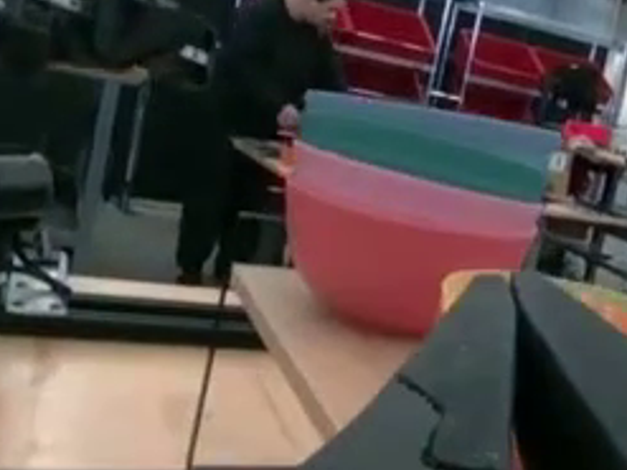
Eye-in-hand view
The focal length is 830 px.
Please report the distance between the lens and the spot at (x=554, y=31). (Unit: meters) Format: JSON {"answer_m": 5.106}
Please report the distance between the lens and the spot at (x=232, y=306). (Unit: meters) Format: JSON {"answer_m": 0.884}
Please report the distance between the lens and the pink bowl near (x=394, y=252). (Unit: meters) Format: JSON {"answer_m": 0.422}
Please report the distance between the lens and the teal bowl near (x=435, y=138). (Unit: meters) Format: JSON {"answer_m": 0.404}
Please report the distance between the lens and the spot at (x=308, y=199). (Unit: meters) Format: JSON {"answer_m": 0.443}
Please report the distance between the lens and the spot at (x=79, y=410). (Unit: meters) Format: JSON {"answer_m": 0.640}
